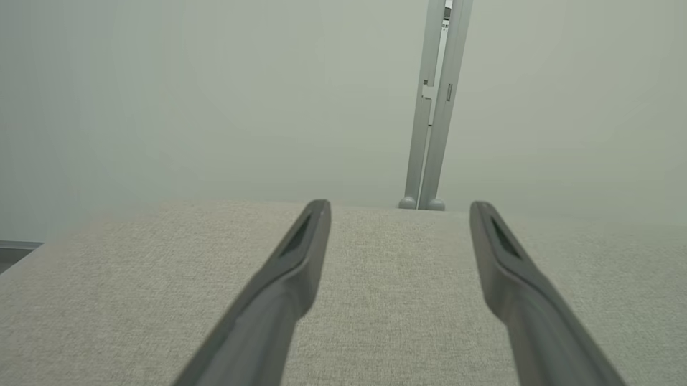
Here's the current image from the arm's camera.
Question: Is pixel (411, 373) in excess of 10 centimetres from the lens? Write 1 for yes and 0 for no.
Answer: 1

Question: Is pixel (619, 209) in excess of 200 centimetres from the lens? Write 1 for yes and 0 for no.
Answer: 0

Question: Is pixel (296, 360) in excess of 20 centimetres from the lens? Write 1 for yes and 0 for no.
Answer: 1

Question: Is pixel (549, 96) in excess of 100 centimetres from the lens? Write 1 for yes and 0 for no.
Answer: 0

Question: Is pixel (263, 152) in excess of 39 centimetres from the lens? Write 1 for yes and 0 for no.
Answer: 1

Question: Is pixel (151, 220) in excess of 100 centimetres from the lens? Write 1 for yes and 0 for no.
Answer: 0

